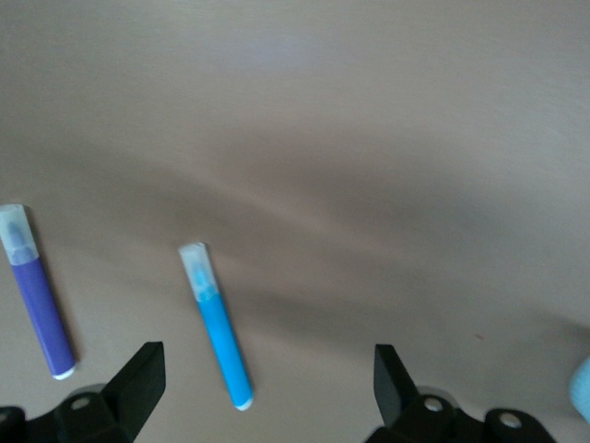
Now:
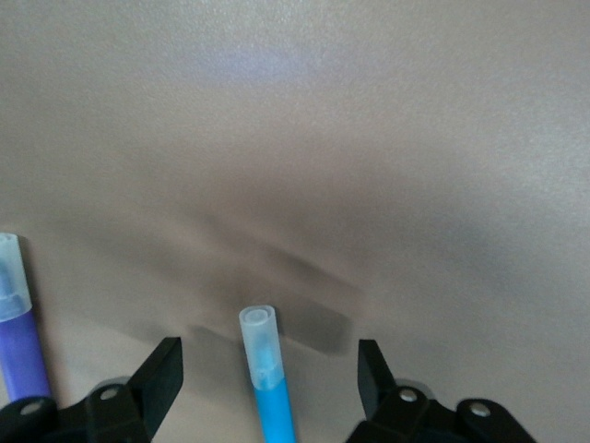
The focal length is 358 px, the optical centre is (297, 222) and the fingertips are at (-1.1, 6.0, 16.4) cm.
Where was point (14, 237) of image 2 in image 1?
[20, 206]
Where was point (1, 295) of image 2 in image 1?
[15, 247]
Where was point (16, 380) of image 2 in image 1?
[34, 308]
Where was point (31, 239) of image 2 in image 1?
[34, 208]
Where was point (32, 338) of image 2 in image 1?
[42, 278]
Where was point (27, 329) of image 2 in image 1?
[37, 270]
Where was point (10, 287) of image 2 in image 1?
[21, 241]
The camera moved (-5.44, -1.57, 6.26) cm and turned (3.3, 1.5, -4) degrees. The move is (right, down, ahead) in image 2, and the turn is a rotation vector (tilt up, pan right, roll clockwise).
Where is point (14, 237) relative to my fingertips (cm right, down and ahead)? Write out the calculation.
Match in image 1: (20, 206)
Lens distortion: small
With the camera's turn undone = (20, 206) rotated by (-3.3, -1.5, 4) degrees = (7, 207)
Parallax in y = 207 − 237 = -30 px
Pixels from centre = 207 − 222 = -15 px
Depth = (focal length × move down − pixels from centre × move ahead) / parallax = (358 × (-1.57) − (-15) × 6.26) / (-30) = (-562.06 − (-93.9)) / (-30) = -468.16 / (-30) = 15.6 cm
Right of the camera ≈ -12.5 cm
Down from the camera ≈ 0.6 cm
From the fingertips = (right, down, depth) − fingertips = (-12.5, 0.6, 15.6) − (-1.1, 6.0, 16.4) = (-11.4, -5.4, -0.8) cm
Is that point where the fingertips would close? no
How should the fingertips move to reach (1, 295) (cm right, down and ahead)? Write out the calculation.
Match in image 1: (15, 247)
Lens distortion: small
With the camera's turn undone = (15, 247) rotated by (-3.3, -1.5, 4) degrees = (-4, 248)
Parallax in y = 248 − 295 = -47 px
Pixels from centre = 248 − 222 = 26 px
Depth = (focal length × move down − pixels from centre × move ahead) / parallax = (358 × (-1.57) − 26 × 6.26) / (-47) = (-562.06 − 162.76) / (-47) = -724.82 / (-47) = 15.4 cm
Right of the camera ≈ -12.9 cm
Down from the camera ≈ 3.2 cm
From the fingertips = (right, down, depth) − fingertips = (-12.9, 3.2, 15.4) − (-1.1, 6.0, 16.4) = (-11.8, -2.8, -1.0) cm
Is that point where the fingertips would close? no
